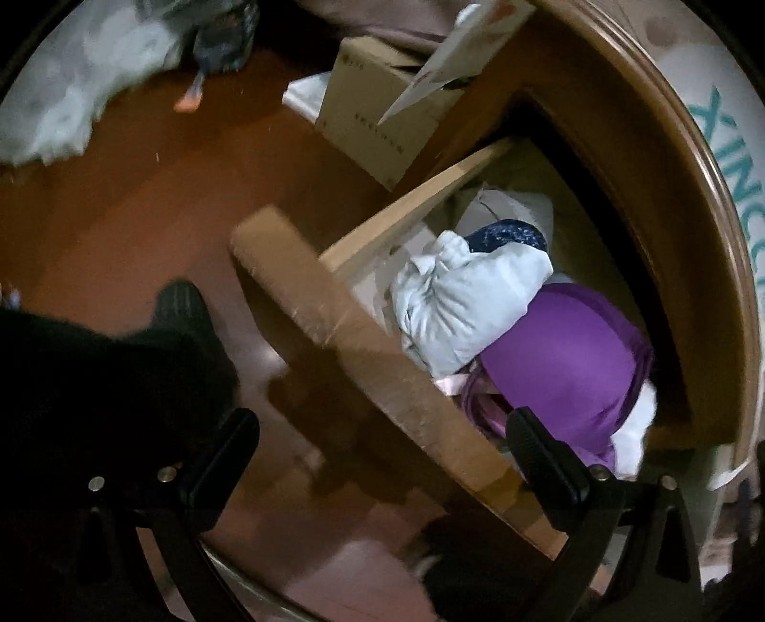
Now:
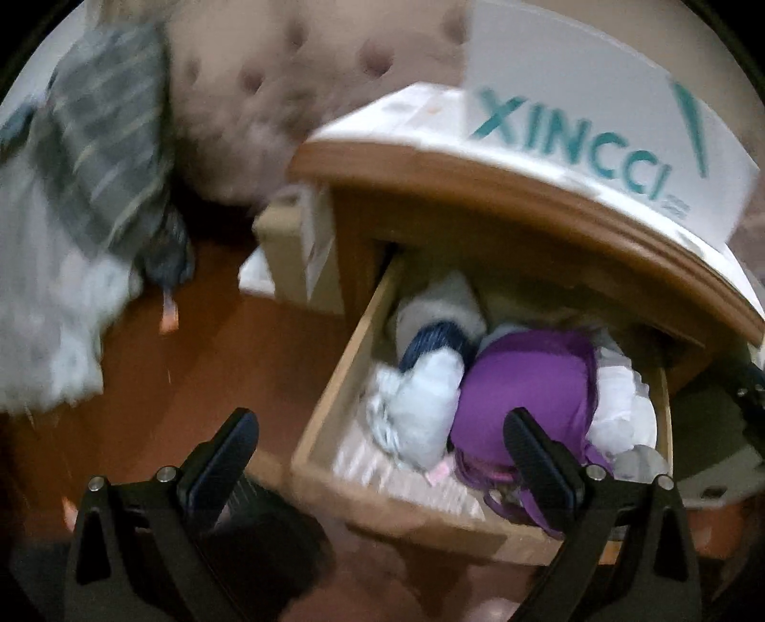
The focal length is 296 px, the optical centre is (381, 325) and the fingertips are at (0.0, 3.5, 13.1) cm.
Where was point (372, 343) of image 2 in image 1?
[438, 202]
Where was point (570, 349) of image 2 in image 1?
[629, 344]
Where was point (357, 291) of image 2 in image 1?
[458, 138]
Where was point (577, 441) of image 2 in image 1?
[604, 440]
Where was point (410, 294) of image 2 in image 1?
[491, 183]
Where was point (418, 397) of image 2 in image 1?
[491, 284]
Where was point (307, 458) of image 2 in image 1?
[338, 265]
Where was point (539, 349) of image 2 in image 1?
[608, 321]
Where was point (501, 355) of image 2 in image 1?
[573, 301]
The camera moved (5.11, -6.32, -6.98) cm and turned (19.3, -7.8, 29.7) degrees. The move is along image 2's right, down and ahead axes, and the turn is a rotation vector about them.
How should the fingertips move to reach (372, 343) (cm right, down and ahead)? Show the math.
In image 1: (438, 202)
Lens distortion: too large to triangulate
Depth by eye ≈ 28.8 cm
Right of the camera = (x − centre x) × depth / focal length = (372 − 381) × 28.8 / 296 = -0.9 cm
Down from the camera = (y − centre y) × depth / focal length = (343 − 325) × 28.8 / 296 = 1.8 cm
From the fingertips = (right, down, depth) − fingertips = (-0.9, 1.8, 28.8) − (0.0, 3.5, 13.1) = (-0.9, -1.7, 15.7) cm
Would the fingertips close on that exact spot? no
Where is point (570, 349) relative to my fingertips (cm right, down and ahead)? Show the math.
In image 1: (629, 344)
Lens distortion: too large to triangulate
Depth by eye ≈ 22.7 cm
Right of the camera ≈ 17.0 cm
Down from the camera ≈ 2.2 cm
From the fingertips = (right, down, depth) − fingertips = (17.0, 2.2, 22.7) − (0.0, 3.5, 13.1) = (17.0, -1.3, 9.6) cm
Would the fingertips close on that exact spot? no
